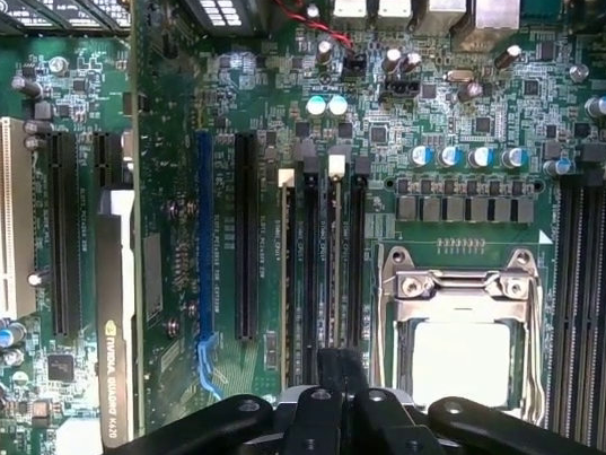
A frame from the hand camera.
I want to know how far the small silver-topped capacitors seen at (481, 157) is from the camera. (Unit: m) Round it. 0.19
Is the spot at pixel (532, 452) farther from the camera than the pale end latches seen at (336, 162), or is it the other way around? pale end latches seen at (336, 162)
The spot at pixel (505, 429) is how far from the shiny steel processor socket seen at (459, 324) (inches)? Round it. 4
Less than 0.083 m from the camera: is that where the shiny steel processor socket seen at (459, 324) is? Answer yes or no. no
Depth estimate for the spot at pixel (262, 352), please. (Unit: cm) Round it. 20
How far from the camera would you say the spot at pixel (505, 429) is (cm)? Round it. 9
